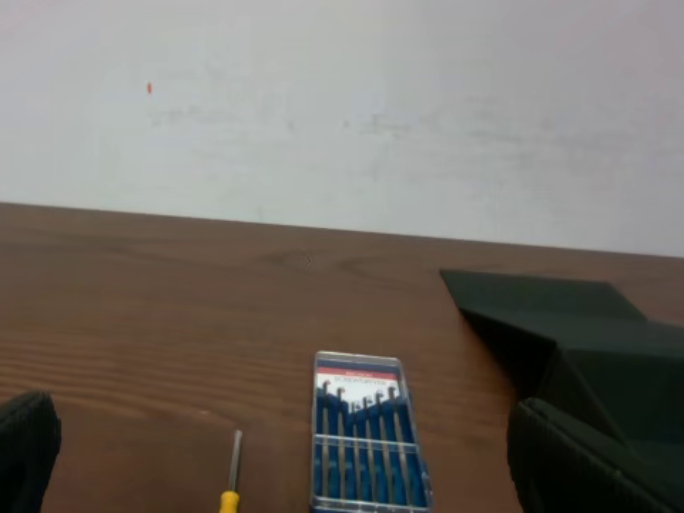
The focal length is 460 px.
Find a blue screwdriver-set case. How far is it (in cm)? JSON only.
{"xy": [369, 470], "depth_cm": 28.0}
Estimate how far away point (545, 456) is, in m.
0.082
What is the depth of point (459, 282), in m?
0.516
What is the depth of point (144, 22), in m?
0.532
